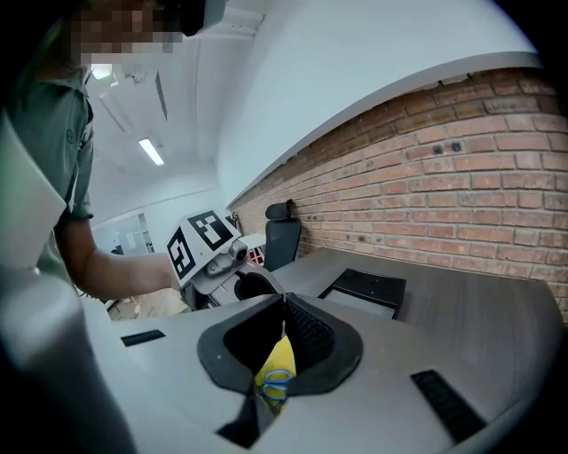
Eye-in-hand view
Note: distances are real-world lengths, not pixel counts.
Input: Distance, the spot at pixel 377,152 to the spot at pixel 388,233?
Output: 0.340m
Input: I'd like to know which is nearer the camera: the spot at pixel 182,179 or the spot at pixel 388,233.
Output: the spot at pixel 388,233
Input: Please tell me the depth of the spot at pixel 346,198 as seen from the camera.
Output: 0.638m
